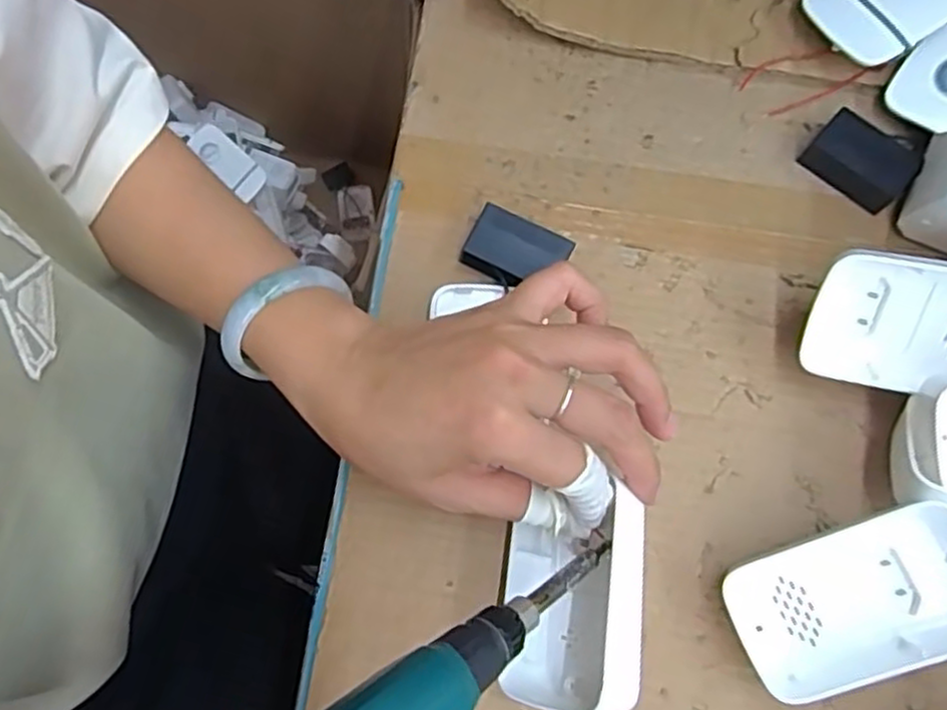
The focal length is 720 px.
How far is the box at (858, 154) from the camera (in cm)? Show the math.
Edge pixels: (819, 128), (909, 188)
Physical span: about 5.5 cm
Span in pixels = sqrt((909 - 819)^2 + (188 - 128)^2) = 108 px
Distance = focal length * physical span / span in pixels = 720 * 5.5 / 108 = 36.7 cm
